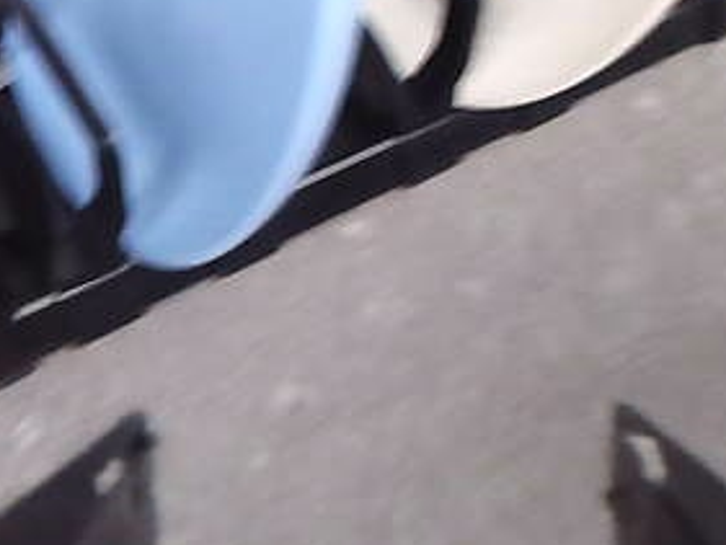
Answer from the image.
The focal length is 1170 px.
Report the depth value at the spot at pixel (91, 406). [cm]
37 centimeters.
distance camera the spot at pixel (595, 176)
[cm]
42 centimeters.
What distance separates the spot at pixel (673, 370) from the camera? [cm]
38 centimeters.
